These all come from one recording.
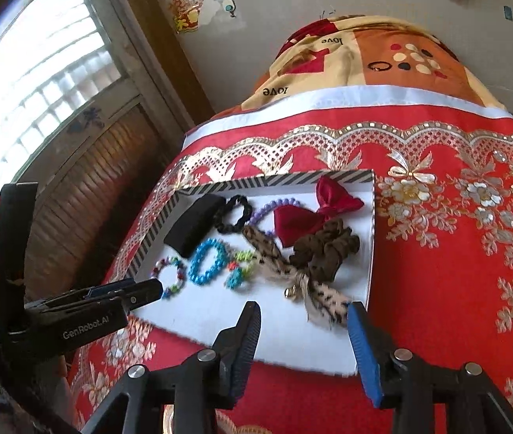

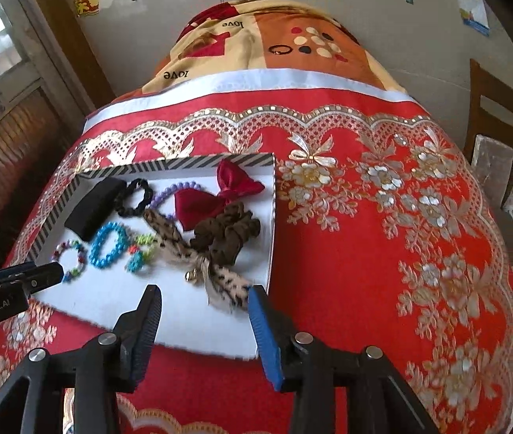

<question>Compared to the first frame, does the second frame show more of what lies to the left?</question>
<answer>no</answer>
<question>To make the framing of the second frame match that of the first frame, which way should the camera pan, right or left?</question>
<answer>left</answer>
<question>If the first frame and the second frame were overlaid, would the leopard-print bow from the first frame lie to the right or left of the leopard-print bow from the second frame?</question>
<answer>right</answer>
